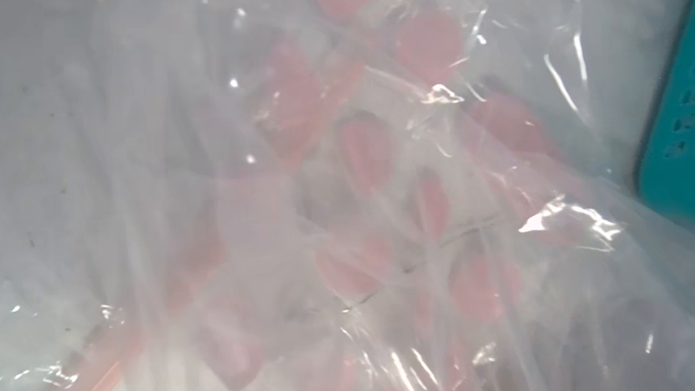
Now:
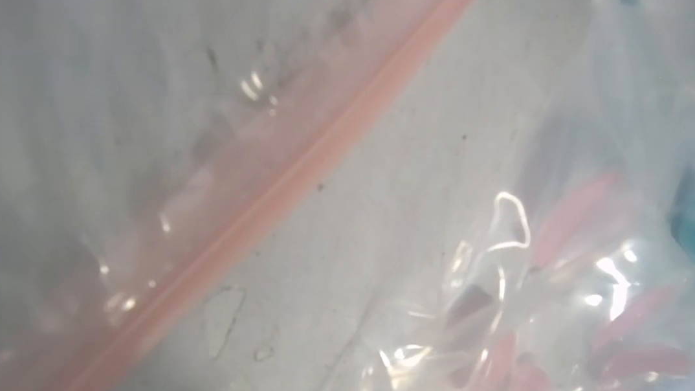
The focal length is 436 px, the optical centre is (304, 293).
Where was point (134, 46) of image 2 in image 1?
[189, 133]
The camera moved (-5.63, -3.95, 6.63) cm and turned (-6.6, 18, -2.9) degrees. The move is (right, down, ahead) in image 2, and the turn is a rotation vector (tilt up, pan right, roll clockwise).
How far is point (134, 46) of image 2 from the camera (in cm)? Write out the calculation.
Same point in image 1: (189, 133)
Lens distortion: small, but non-square pixels can throw off triangulation
Depth ≈ 5.2 cm
